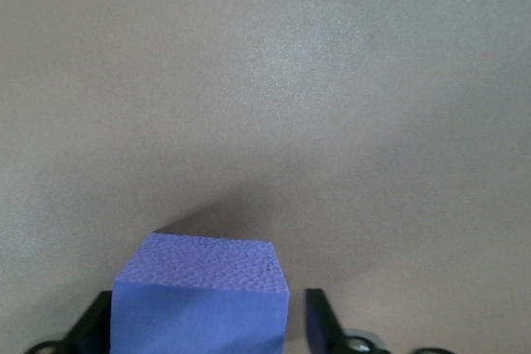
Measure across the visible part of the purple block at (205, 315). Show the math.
Actual size: about 5.8 cm
Edges: (112, 313), (286, 318)
Size in pixels = sqrt((286 - 112)^2 + (318 - 313)^2) = 174 px
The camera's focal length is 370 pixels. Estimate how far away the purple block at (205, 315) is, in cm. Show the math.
Depth = focal length * actual size / size in pixels = 370 * 5.8 / 174 = 12.3 cm
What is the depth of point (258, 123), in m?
0.18
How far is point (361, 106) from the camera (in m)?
0.18
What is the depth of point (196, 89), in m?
0.17
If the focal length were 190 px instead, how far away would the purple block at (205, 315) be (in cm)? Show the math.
Depth = focal length * actual size / size in pixels = 190 * 5.8 / 174 = 6.3 cm
